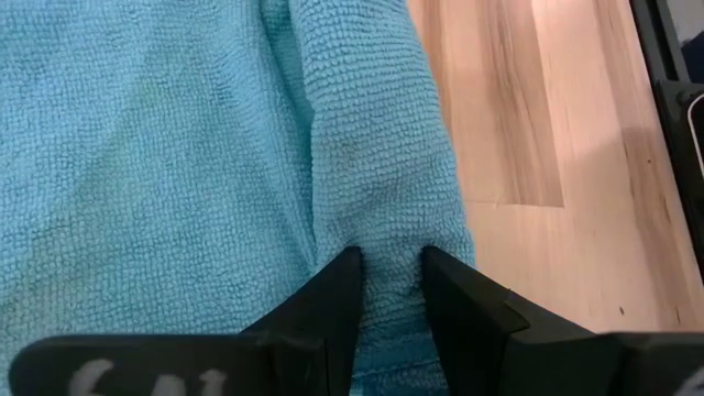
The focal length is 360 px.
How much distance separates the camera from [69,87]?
11.1 cm

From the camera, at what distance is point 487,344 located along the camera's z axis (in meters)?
0.063

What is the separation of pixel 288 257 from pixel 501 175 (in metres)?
0.080

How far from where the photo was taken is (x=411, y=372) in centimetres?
10.4

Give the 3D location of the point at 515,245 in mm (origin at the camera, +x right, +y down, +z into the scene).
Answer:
(55, 15, 122)

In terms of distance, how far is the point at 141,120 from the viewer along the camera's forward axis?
112 mm

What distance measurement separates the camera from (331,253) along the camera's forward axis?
0.104 metres

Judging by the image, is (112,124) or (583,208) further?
(583,208)

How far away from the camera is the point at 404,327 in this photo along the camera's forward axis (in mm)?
103

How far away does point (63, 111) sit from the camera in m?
0.108

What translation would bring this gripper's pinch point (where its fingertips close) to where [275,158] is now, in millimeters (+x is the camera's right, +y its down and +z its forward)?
(-35, -33, 3)

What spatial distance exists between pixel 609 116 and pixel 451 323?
0.121m

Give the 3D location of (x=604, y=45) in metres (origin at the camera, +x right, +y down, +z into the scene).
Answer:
(0.108, -0.067, 0.152)

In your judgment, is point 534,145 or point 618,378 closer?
point 618,378

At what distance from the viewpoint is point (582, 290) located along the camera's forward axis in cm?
12.2

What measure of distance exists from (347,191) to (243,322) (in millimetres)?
48

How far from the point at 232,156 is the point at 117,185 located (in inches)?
1.36

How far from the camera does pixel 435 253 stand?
9.9 cm

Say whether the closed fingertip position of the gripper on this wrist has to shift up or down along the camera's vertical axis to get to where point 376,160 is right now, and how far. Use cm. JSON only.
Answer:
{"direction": "up", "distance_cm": 3.1}

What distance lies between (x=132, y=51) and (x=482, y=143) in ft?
0.409

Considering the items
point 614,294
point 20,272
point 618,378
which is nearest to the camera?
point 618,378

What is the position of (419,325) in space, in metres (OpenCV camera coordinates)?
(0.019, 0.036, 0.104)

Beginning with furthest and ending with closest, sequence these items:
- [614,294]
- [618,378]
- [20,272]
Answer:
[614,294] → [20,272] → [618,378]

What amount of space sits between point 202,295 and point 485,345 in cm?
7.8

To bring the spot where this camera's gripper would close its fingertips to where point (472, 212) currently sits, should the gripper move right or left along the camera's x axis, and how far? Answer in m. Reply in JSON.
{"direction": "right", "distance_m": 0.030}

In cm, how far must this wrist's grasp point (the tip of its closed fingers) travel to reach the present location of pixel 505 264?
4.2

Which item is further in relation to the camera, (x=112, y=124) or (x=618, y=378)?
(x=112, y=124)
